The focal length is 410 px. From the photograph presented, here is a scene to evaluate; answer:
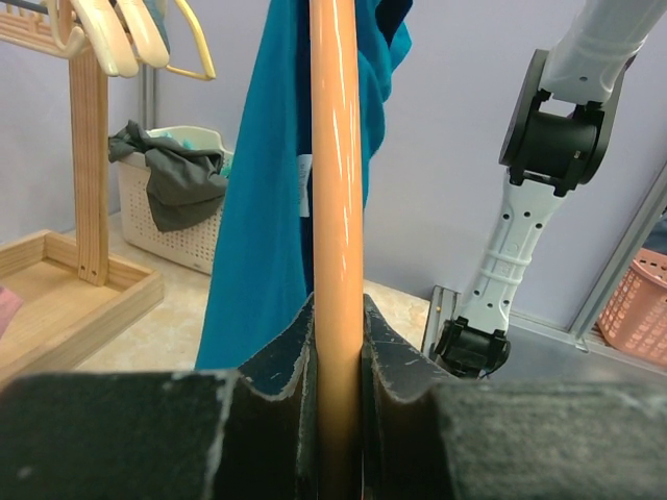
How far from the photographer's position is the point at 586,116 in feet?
1.33

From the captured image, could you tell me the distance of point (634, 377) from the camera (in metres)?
0.75

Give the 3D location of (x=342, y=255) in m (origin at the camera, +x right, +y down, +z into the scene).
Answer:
(0.001, 0.001, 0.091)

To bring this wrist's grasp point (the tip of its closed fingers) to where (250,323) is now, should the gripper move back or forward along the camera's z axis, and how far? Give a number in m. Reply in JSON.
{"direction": "forward", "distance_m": 0.032}

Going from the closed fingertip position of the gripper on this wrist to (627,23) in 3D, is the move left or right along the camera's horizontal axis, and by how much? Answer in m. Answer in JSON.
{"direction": "right", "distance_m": 0.222}

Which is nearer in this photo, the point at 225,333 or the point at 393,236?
the point at 225,333

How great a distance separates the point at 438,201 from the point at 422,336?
0.28 m

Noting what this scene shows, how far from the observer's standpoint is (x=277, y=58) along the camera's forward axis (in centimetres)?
14.6

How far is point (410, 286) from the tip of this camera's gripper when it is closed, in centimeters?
78.6

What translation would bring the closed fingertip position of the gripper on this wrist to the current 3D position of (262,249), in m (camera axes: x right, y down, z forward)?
(-0.032, -0.020, 0.018)

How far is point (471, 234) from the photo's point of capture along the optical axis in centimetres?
83.8

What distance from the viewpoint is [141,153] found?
0.68m

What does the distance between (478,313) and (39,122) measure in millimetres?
798

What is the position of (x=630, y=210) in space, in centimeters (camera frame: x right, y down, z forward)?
(52.5, -7.2, 72.7)

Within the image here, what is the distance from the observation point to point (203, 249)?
724 mm

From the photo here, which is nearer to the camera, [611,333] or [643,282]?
[643,282]

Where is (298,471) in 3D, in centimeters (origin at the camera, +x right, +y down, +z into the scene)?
(-0.7, 3.9, 7.1)

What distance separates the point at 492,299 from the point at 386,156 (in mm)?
422

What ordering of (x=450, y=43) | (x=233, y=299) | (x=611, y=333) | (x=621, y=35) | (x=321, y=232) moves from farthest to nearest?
(x=611, y=333), (x=450, y=43), (x=621, y=35), (x=233, y=299), (x=321, y=232)

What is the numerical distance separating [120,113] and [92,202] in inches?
15.05

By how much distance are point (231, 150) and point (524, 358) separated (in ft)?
2.43

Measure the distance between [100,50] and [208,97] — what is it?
0.66 metres

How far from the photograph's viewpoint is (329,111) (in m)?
0.09

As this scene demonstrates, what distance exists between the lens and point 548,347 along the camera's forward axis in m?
0.78

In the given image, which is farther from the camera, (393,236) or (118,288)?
(393,236)

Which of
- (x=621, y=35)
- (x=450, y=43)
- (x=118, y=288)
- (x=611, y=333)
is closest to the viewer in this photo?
(x=621, y=35)

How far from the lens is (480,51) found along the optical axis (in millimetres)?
706
